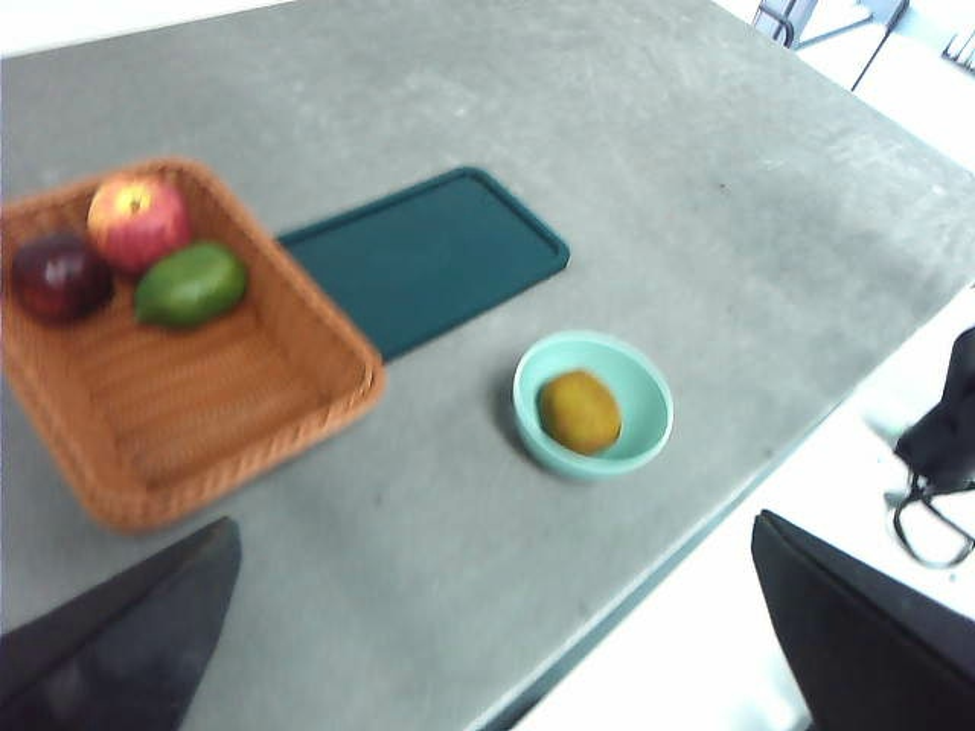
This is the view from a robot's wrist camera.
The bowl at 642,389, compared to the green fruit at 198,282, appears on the right side in the image.
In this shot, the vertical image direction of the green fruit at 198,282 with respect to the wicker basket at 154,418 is up.
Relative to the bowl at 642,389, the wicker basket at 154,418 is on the left in the image.
